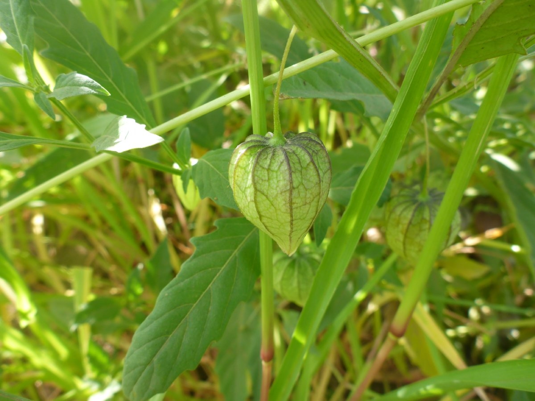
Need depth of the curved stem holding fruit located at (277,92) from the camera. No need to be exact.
15 centimetres.
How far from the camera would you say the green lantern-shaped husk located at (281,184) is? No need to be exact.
15 centimetres.
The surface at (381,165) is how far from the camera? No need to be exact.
17 centimetres.
